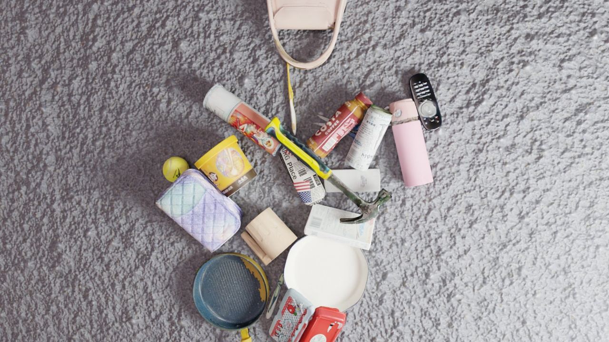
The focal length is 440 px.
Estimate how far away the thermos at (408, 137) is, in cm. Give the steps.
Opposite edges: (401, 99), (420, 185)
Physical size parallel to the image plane ≈ 20.4 cm
Size in pixels = √((420 - 401)² + (185 - 99)²) = 88 px
Distance from the camera = focal length · physical size / size in pixels = 440 · 20.4 / 88 = 102.0 cm
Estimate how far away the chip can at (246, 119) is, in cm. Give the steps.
Opposite edges: (206, 93), (280, 146)
Physical size parallel to the image plane ≈ 22.0 cm
Size in pixels = √((280 - 206)² + (146 - 93)²) = 91 px
Distance from the camera = focal length · physical size / size in pixels = 440 · 22.0 / 91 = 106.4 cm
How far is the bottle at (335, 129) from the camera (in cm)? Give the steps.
Opposite edges: (367, 97), (313, 151)
Physical size parallel to the image plane ≈ 17.9 cm
Size in pixels = √((367 - 313)² + (151 - 97)²) = 76 px
Distance from the camera = focal length · physical size / size in pixels = 440 · 17.9 / 76 = 103.6 cm
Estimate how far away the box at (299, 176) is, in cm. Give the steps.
Opposite edges: (283, 147), (312, 205)
Physical size parallel to the image plane ≈ 16.0 cm
Size in pixels = √((312 - 283)² + (205 - 147)²) = 65 px
Distance from the camera = focal length · physical size / size in pixels = 440 · 16.0 / 65 = 108.3 cm
